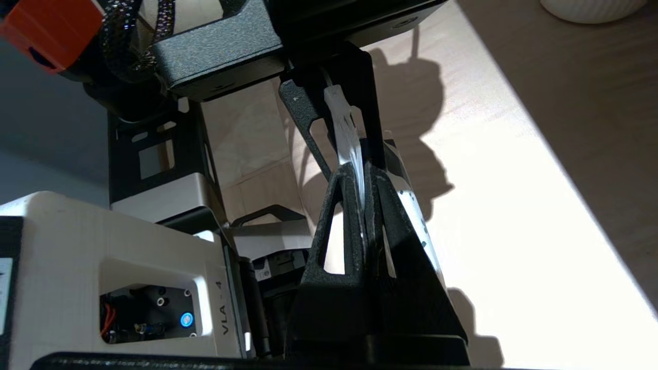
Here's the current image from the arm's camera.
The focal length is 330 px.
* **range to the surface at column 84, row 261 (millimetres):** 225
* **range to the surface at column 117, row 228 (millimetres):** 268
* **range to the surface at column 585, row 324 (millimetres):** 215
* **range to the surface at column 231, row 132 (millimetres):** 1441
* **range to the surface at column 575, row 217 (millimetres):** 238
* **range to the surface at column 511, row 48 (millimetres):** 300
